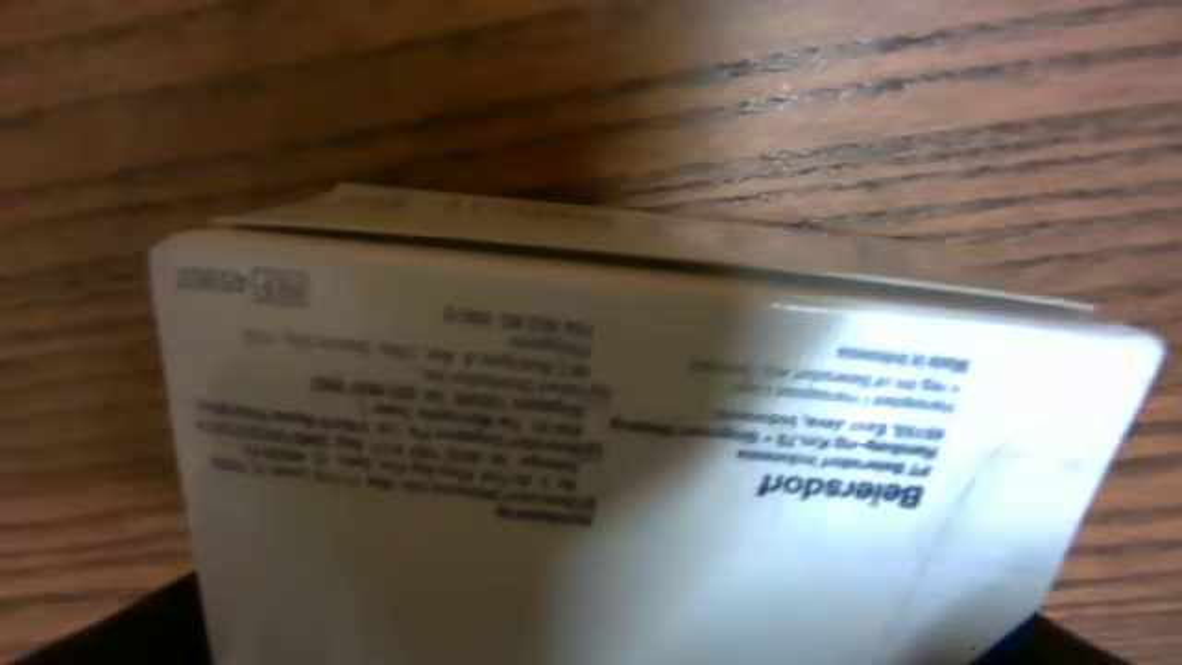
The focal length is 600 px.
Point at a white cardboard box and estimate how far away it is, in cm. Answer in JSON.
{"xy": [628, 460], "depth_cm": 5.4}
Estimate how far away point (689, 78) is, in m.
0.074
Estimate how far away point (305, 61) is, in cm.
7.6
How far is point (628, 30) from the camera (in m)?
0.073
